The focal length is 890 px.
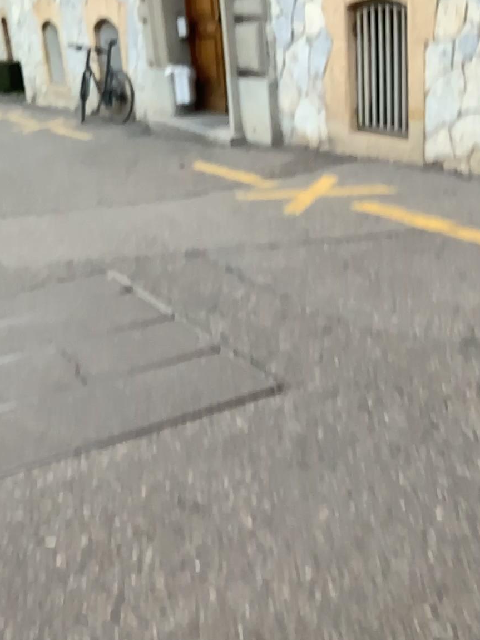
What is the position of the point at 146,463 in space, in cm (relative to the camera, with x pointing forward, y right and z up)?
(282, -30, -46)

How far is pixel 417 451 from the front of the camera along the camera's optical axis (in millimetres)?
2679

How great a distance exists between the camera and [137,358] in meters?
3.69

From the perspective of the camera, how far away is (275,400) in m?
3.14

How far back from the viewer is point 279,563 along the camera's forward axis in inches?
87.6

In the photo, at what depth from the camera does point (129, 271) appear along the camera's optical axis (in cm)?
495

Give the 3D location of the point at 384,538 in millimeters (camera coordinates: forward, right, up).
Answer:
(2274, 368, -559)

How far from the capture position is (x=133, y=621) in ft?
6.83

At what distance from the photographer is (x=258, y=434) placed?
292cm

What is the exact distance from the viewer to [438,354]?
3350 mm

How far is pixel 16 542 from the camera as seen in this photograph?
2.48 metres

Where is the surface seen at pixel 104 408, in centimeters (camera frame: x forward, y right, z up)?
(326, -50, -33)
